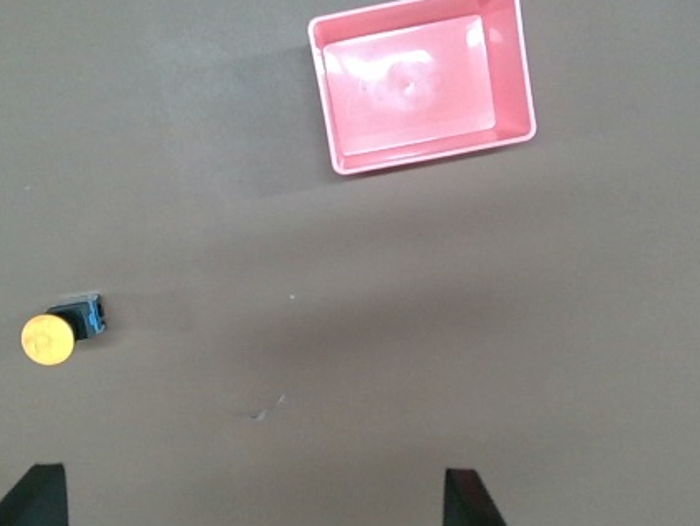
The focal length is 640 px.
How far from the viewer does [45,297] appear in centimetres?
53.0

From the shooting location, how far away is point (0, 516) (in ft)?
0.40

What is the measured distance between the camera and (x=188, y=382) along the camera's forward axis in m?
0.55

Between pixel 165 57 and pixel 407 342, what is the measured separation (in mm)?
308

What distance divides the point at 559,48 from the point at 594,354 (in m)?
0.26

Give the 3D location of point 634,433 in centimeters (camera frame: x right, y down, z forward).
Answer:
(24.8, 14.9, 57.9)

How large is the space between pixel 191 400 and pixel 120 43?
0.996ft

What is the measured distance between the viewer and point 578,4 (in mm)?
507

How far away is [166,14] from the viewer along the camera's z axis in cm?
49.2

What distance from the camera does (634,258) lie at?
54.9 centimetres

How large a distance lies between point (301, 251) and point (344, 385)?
0.405 feet

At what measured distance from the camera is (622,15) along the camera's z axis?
1.676 ft

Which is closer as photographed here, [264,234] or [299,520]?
[264,234]

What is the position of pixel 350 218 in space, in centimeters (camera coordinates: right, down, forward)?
(0.0, -3.7, 53.0)

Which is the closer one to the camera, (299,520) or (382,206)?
(382,206)

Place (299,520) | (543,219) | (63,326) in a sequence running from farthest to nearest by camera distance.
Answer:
1. (299,520)
2. (543,219)
3. (63,326)

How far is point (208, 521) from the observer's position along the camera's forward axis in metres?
0.58

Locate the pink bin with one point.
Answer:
(330,100)
